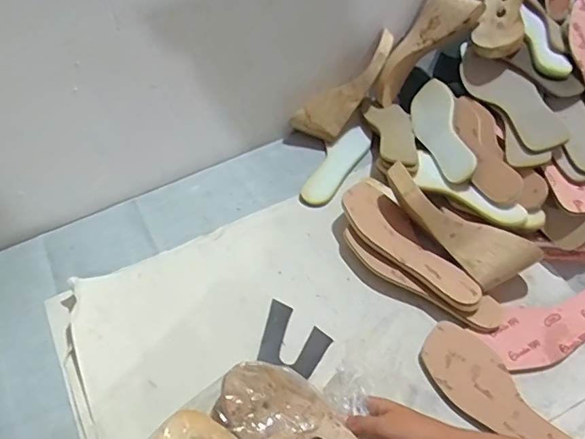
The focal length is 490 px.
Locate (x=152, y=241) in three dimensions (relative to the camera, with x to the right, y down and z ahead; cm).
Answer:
(-20.9, 3.3, 72.9)

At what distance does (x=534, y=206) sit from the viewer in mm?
676

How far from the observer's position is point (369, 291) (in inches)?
27.16

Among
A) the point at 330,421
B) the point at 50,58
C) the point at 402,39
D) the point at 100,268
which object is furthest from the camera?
the point at 402,39

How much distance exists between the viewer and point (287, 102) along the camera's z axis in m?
0.827

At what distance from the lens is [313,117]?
0.851m

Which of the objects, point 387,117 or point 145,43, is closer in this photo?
point 145,43

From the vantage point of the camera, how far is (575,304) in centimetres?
65.4

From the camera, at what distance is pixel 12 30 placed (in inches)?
22.89

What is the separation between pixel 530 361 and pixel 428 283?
0.155 metres

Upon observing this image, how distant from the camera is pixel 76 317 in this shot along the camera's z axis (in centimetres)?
63.9

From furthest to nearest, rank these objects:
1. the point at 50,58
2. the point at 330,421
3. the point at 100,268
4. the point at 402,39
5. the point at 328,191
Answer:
the point at 402,39 → the point at 328,191 → the point at 100,268 → the point at 50,58 → the point at 330,421

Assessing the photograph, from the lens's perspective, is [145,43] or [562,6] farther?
[562,6]

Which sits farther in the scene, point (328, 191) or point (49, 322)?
point (328, 191)

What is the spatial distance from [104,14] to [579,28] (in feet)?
2.162

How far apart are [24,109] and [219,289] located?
0.345 metres

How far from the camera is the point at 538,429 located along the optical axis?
55.0 cm

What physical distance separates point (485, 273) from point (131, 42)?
1.788 ft

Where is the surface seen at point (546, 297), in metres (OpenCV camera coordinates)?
(0.347, 0.106, 0.668)

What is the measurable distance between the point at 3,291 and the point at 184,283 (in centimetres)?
24.6

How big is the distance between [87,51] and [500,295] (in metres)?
0.620

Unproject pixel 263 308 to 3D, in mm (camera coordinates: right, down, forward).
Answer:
(-40, 123, 673)

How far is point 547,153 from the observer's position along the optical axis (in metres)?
0.674
